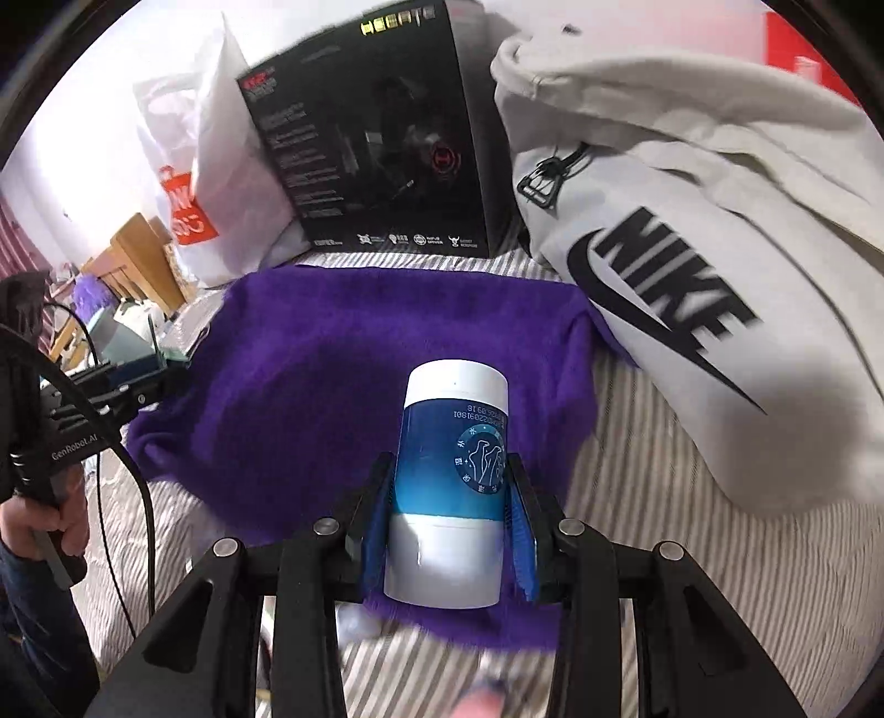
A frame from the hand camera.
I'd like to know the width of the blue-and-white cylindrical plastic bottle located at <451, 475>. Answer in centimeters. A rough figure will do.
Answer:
3 cm.
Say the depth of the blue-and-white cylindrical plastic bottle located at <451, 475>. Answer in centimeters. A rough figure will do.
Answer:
9 cm.
